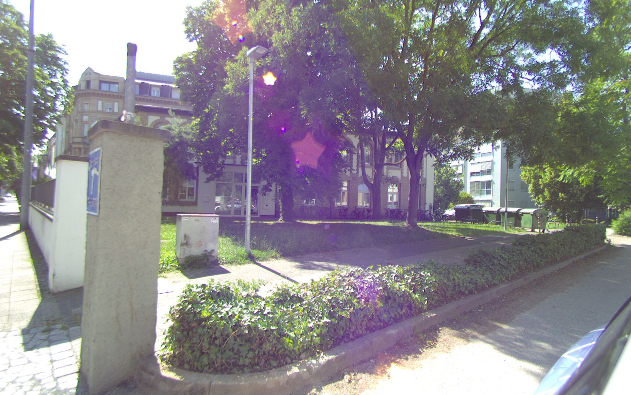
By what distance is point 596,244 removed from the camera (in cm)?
1195

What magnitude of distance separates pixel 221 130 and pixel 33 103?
1591 cm

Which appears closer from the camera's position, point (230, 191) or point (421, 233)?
point (421, 233)

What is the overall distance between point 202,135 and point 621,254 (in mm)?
19143

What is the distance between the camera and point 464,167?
57256 millimetres

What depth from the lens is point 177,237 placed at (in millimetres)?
6598

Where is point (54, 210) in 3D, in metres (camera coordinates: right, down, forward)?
(-20.12, 1.25, 25.57)

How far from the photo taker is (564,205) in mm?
33949

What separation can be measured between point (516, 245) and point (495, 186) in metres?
50.6

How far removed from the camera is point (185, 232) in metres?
6.51

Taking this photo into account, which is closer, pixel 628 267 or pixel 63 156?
pixel 628 267

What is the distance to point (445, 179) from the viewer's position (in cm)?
4360

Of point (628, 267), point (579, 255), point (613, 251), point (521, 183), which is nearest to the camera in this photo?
point (628, 267)

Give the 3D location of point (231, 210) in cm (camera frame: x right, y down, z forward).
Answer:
(-588, 121, 2395)

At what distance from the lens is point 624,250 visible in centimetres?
1244

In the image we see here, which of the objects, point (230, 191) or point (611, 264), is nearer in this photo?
point (611, 264)

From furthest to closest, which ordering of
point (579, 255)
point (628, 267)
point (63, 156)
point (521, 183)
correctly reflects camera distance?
1. point (63, 156)
2. point (521, 183)
3. point (579, 255)
4. point (628, 267)

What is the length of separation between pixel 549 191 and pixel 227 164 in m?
33.2

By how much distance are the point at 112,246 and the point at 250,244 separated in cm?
317

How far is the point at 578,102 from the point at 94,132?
42.5 metres

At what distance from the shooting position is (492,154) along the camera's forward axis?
52.2 m

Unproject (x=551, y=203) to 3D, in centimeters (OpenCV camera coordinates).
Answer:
(2596, 98, 3517)

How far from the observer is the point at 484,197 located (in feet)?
175
